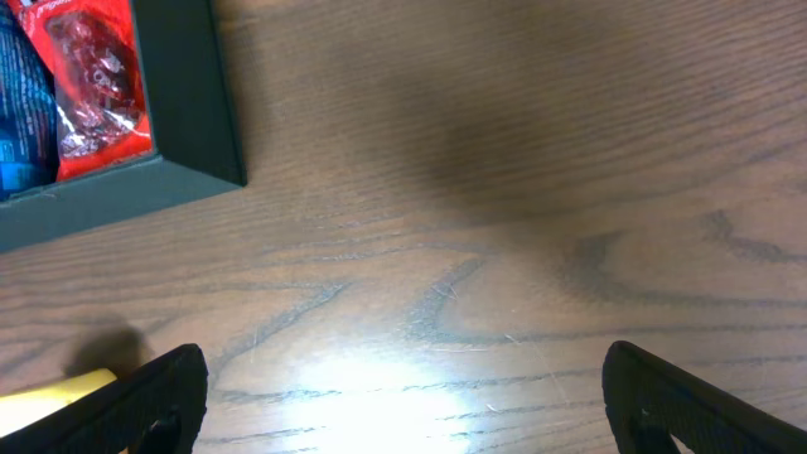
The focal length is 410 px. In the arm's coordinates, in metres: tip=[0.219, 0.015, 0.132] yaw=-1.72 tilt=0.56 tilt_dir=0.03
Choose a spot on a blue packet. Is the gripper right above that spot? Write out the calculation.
Blue packet: at (29, 158)
Where the gripper would land: (428, 316)
Gap right in the image ≈ -0.238 m
Gap up in the image ≈ 0.093 m
Image right, in the arm's axes = (cos(yaw), sin(yaw)) = (cos(-1.72), sin(-1.72)) = (-0.149, -0.989)
Image up, in the arm's axes = (-sin(yaw), cos(yaw)) = (0.989, -0.149)
Move = gap right * image right + gap up * image up = -0.238 * (-0.149, -0.989) + 0.093 * (0.989, -0.149) = (0.127, 0.222) m
Goal = tip + move = (0.219, 0.015) + (0.127, 0.222) = (0.346, 0.237) m
Distance to move = sqrt(0.127^2 + 0.222^2) = 0.256 m
Lined up (within 0.02 m)? 0.256 >= 0.02, so no
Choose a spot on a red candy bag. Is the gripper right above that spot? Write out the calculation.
Red candy bag: at (80, 30)
Where the gripper would land: (428, 316)
Gap right in the image ≈ -0.192 m
Gap up in the image ≈ 0.159 m
Image right, in the arm's axes = (cos(yaw), sin(yaw)) = (cos(-1.72), sin(-1.72)) = (-0.149, -0.989)
Image up, in the arm's axes = (-sin(yaw), cos(yaw)) = (0.989, -0.149)
Move = gap right * image right + gap up * image up = -0.192 * (-0.149, -0.989) + 0.159 * (0.989, -0.149) = (0.186, 0.166) m
Goal = tip + move = (0.219, 0.015) + (0.186, 0.166) = (0.405, 0.181) m
Distance to move = sqrt(0.186^2 + 0.166^2) = 0.249 m
Lined up (within 0.02 m)? 0.249 >= 0.02, so no
